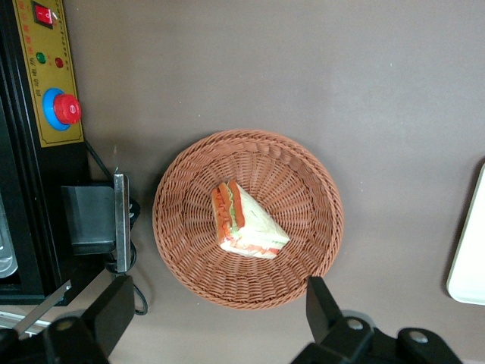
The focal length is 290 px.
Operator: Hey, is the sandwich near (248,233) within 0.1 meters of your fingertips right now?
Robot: No
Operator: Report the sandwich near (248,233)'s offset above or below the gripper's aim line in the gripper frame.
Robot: 0.044 meters down
